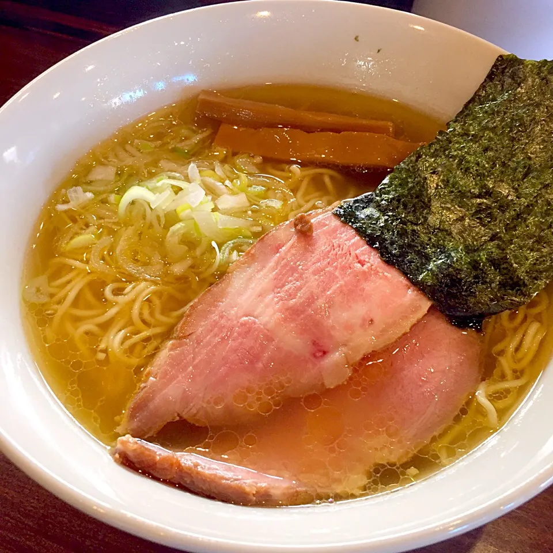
Question: How far from the camera would you say the sliced chashu pork at <334, 424> is? A rough figure will do. Reply in plain English.
Answer: I'd estimate 23 cm.

